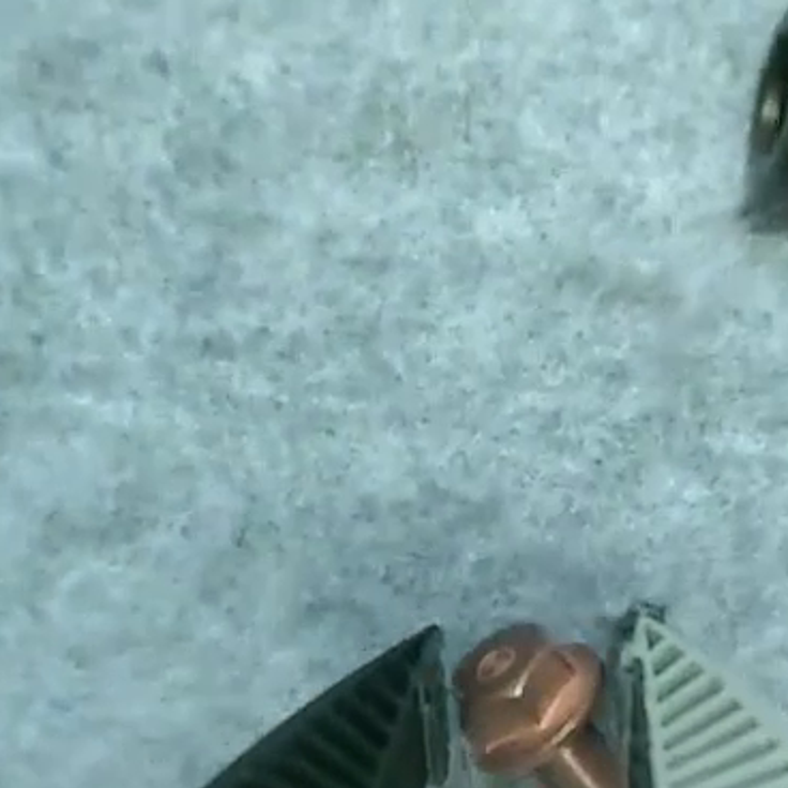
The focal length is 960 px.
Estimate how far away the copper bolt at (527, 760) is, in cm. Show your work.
Real span ≈ 1.5 cm
Edge pixels: (484, 769), (602, 745)
Span in pixels = √((602 - 484)² + (769 - 745)²) = 120 px
Depth = focal length × real span / span in pixels = 960 × 1.5 / 120 = 12.0 cm
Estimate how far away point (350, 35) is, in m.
0.107
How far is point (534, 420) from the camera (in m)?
0.119
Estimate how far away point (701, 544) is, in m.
0.122
